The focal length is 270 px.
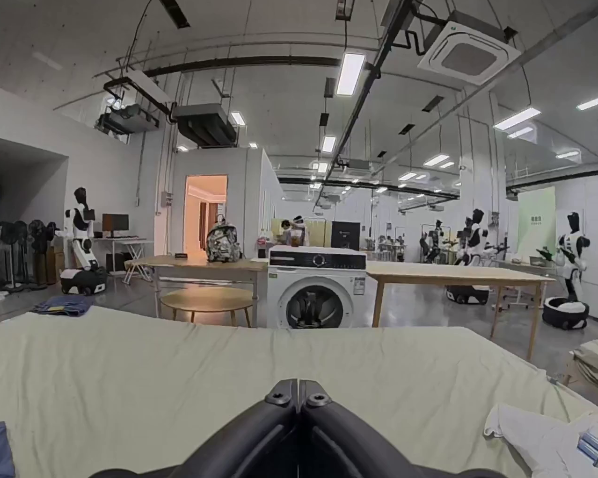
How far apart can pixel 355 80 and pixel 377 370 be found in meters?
4.270

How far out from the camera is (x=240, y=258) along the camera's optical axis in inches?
75.04

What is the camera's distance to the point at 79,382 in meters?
0.436

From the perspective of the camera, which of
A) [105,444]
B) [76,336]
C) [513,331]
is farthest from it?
[513,331]

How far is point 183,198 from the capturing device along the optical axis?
21.168ft

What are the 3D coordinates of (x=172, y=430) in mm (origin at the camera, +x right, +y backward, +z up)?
(-241, -376, -355)

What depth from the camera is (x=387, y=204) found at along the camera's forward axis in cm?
796.3

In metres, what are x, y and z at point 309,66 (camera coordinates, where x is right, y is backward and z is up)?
(0.259, -5.904, 4.401)

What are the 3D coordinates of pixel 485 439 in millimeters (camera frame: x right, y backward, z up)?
(372, -331, -381)

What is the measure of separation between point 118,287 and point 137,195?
287.1 cm

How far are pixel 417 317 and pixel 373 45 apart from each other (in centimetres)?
507.7

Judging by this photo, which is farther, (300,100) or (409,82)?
(300,100)

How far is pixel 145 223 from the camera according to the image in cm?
565.0

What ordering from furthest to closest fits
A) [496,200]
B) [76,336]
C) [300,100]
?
[300,100], [496,200], [76,336]

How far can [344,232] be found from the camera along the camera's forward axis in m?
8.107

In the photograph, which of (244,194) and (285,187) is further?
(285,187)

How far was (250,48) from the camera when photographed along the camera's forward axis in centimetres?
486.9

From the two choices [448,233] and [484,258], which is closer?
[484,258]

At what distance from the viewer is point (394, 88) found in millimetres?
6460

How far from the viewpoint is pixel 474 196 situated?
5718mm

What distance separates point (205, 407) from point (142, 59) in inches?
281.37

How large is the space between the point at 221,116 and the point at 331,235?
472.3 centimetres

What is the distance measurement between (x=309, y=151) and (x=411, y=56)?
15.332ft
